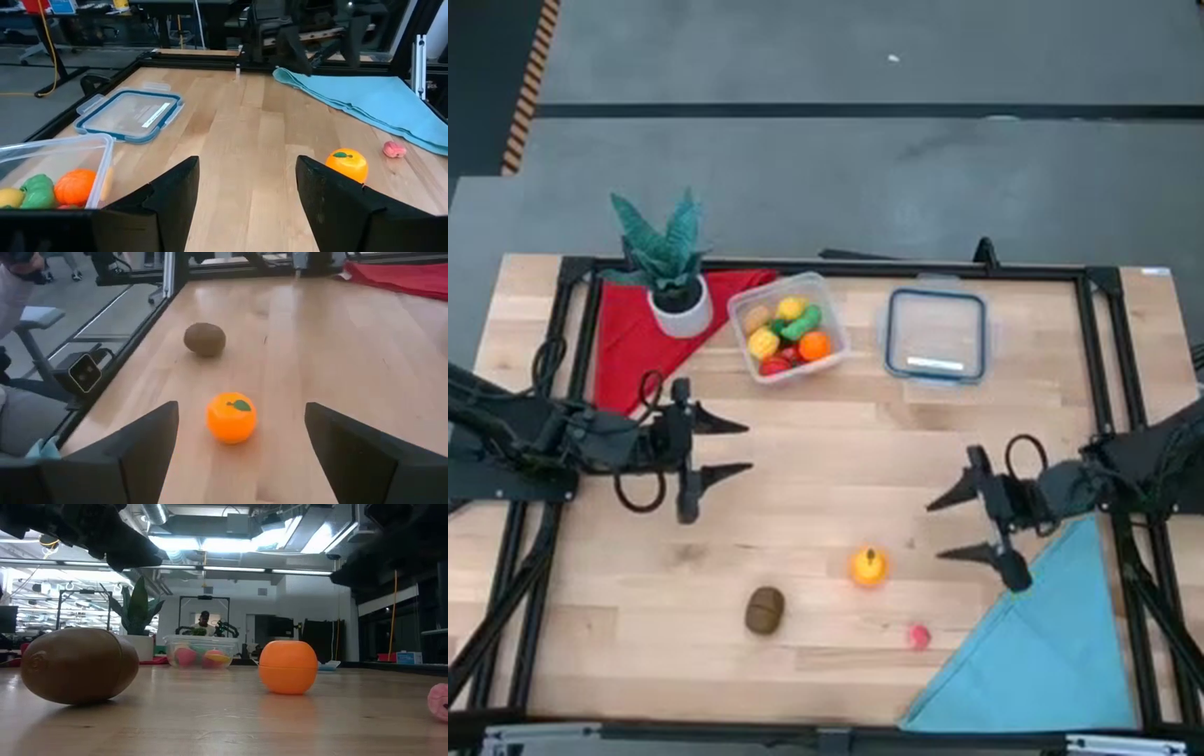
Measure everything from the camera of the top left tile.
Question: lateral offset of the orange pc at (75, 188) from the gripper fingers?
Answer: 20.3 cm left

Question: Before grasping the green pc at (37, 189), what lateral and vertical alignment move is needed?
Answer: 24.2 cm left; 10.8 cm down

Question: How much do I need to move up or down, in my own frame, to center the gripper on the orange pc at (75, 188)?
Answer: 11.5 cm down

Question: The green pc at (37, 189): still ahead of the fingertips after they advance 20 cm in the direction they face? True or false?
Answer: False

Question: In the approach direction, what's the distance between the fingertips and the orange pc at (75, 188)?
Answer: 14.6 cm

